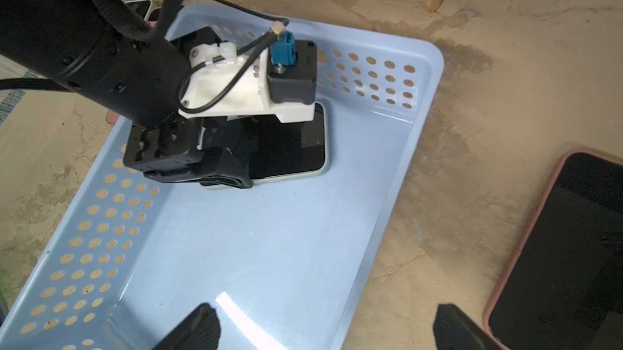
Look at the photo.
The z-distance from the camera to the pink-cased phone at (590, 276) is 18 cm.
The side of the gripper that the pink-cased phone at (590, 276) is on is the right.
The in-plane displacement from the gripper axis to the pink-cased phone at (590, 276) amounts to 19 cm to the right and 5 cm down.
